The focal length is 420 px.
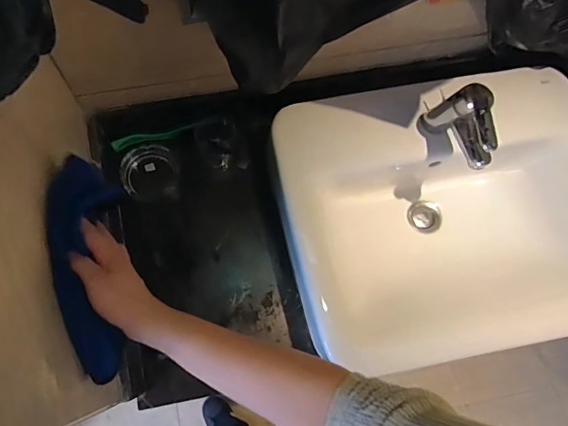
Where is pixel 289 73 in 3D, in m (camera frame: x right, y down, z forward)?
(0.004, -0.184, 0.558)

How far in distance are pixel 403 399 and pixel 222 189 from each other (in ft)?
1.58

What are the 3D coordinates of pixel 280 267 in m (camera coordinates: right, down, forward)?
(-0.010, 0.093, 0.731)

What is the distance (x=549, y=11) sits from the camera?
49.2 cm

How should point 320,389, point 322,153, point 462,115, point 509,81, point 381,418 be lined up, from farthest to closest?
point 509,81 > point 322,153 > point 462,115 > point 320,389 > point 381,418

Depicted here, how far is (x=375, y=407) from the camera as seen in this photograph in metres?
0.35

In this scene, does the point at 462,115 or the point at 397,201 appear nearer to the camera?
the point at 462,115

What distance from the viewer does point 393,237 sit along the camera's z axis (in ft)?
2.64

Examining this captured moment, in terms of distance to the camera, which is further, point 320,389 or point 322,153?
point 322,153

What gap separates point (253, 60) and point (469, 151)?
35.4 centimetres

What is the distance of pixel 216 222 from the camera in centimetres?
72.6

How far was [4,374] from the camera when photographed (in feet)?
0.91

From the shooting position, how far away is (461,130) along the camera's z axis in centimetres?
66.2

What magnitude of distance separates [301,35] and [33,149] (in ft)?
1.14

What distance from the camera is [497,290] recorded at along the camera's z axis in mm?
768

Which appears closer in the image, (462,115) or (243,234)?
(462,115)

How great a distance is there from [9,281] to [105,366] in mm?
168

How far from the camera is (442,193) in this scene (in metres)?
0.82

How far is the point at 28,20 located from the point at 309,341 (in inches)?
24.12

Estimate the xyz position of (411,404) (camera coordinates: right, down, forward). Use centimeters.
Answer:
(9.4, 14.5, 34.0)

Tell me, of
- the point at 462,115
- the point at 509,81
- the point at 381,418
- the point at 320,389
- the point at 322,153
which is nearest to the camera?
the point at 381,418

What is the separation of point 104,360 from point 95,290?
0.10m

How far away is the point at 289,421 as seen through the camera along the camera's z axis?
0.40 metres
